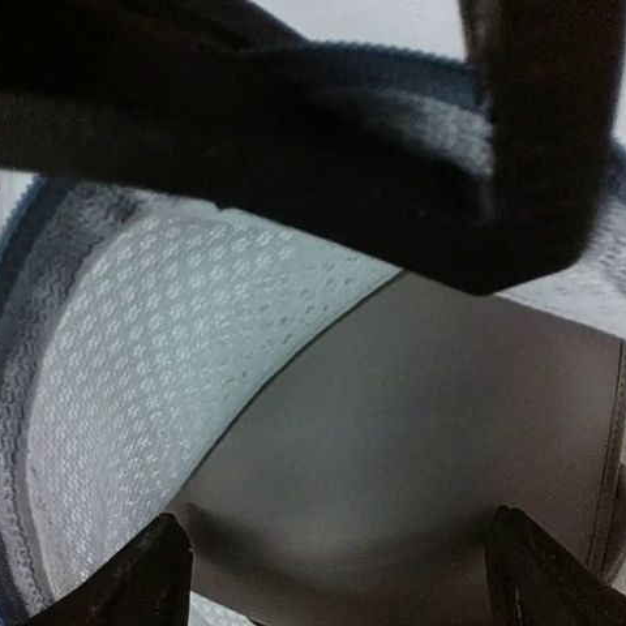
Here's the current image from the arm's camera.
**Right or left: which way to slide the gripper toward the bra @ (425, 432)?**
Right

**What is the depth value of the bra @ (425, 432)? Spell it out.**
Eleven centimetres

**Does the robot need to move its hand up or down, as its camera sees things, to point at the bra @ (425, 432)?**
Up

